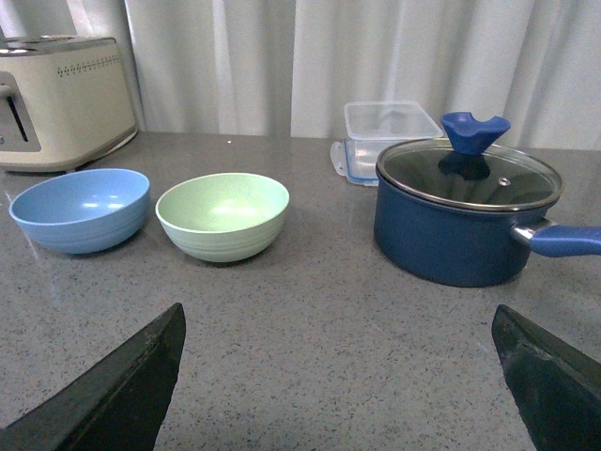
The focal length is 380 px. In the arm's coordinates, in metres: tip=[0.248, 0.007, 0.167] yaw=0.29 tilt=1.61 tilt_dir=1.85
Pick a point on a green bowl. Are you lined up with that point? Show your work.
Green bowl: pixel (218, 216)
Going straight down, the gripper lands: below the picture
Offset right in the picture ≈ -0.105 m
Offset up in the picture ≈ 0.304 m
Picture right, in the arm's axes = (cos(yaw), sin(yaw)) = (cos(0.29), sin(0.29)) = (0.958, 0.286)
Picture up, in the arm's axes = (-sin(yaw), cos(yaw)) = (-0.286, 0.958)
Move = offset right × picture right + offset up × picture up = -0.105 × (0.958, 0.286) + 0.304 × (-0.286, 0.958) = (-0.188, 0.261) m
Goal = tip + move = (0.248, 0.007) + (-0.188, 0.261) = (0.060, 0.268) m
Distance to move = √((-0.188)² + 0.261²) = 0.322 m
Lined up (within 0.02 m)? 0.322 ≥ 0.02, so no
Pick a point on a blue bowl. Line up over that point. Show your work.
Blue bowl: pixel (84, 211)
Going straight down, the gripper lands: below the picture
Offset right in the picture ≈ -0.263 m
Offset up in the picture ≈ 0.315 m
Picture right, in the arm's axes = (cos(yaw), sin(yaw)) = (cos(0.29), sin(0.29)) = (0.958, 0.286)
Picture up, in the arm's axes = (-sin(yaw), cos(yaw)) = (-0.286, 0.958)
Move = offset right × picture right + offset up × picture up = -0.263 × (0.958, 0.286) + 0.315 × (-0.286, 0.958) = (-0.342, 0.227) m
Goal = tip + move = (0.248, 0.007) + (-0.342, 0.227) = (-0.094, 0.234) m
Distance to move = √((-0.342)² + 0.227²) = 0.410 m
Lined up before the move (within 0.02 m)? 0.410 ≥ 0.02, so no
